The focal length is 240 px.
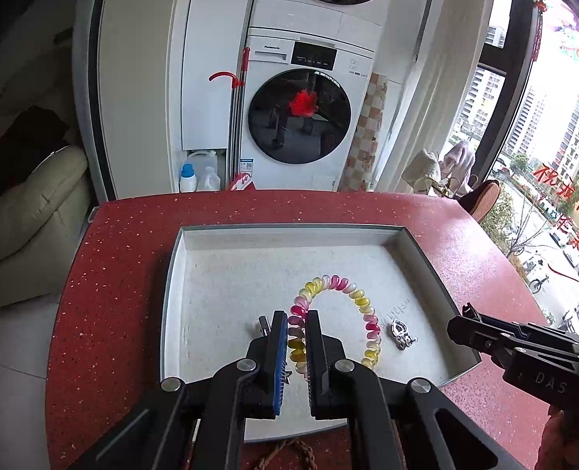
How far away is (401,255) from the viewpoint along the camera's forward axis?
1.034 feet

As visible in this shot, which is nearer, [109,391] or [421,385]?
[421,385]

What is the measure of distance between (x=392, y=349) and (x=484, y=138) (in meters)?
1.179

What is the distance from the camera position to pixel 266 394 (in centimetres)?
6.4

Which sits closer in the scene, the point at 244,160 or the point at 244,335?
the point at 244,335

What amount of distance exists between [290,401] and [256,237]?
7.00 inches

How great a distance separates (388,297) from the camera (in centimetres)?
26.0

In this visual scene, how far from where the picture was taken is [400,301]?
0.844 feet

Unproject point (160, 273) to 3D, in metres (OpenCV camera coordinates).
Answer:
(-0.145, 0.041, 0.245)

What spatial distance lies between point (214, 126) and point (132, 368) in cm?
110.1

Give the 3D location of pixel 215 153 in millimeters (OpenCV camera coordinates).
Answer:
(-370, -413, 1149)

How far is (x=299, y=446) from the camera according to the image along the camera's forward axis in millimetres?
134

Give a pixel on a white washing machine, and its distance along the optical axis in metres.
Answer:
(305, 102), 1.022 metres

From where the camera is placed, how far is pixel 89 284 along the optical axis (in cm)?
21.3

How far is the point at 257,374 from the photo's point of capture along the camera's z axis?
0.236 feet

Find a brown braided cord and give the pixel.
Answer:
(282, 467)

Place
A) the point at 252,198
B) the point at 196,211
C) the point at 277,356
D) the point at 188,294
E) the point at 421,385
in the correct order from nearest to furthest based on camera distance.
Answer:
the point at 421,385
the point at 277,356
the point at 188,294
the point at 196,211
the point at 252,198

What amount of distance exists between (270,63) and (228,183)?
595mm

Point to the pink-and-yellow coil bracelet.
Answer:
[335, 316]

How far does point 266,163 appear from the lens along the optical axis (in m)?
1.202
